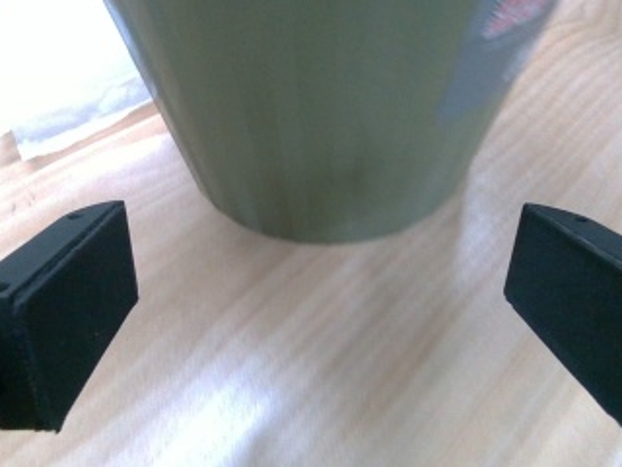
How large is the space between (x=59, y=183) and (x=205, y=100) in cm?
14.0

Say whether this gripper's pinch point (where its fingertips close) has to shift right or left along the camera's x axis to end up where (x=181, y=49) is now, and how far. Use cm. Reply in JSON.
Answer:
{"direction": "left", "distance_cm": 4.1}

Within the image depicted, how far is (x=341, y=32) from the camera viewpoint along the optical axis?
0.11 m

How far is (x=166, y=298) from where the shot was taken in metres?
0.19

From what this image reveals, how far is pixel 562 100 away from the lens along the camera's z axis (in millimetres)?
260

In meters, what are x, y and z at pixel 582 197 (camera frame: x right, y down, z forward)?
(0.136, -0.018, 0.215)

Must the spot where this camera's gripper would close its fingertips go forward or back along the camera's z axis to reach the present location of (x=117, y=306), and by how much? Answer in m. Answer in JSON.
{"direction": "back", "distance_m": 0.021}

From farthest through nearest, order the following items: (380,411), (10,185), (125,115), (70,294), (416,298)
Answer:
(125,115) → (10,185) → (416,298) → (380,411) → (70,294)

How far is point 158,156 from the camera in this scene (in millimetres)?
243

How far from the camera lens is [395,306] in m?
0.18

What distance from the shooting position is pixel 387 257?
19.9cm

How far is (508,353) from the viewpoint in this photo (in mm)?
171

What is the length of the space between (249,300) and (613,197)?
0.19m

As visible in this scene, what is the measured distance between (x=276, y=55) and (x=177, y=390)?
0.13 meters

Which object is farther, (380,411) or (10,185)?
(10,185)

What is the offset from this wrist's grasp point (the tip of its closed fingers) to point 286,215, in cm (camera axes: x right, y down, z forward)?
(-1.2, -0.4, 8.0)

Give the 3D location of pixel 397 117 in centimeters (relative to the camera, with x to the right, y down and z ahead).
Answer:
(2.9, -3.9, 14.3)

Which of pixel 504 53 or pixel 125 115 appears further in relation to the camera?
pixel 125 115

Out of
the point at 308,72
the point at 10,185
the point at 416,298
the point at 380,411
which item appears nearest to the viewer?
the point at 308,72

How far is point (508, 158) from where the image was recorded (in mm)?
232

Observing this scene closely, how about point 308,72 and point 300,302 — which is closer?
point 308,72

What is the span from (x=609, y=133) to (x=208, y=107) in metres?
0.23

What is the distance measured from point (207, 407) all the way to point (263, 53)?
0.424 feet

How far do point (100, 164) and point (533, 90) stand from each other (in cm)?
26.8

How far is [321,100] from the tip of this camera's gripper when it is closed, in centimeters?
4.5

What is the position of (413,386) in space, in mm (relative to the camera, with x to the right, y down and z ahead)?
(40, 59, 165)

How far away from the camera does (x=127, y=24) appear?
0.445 ft
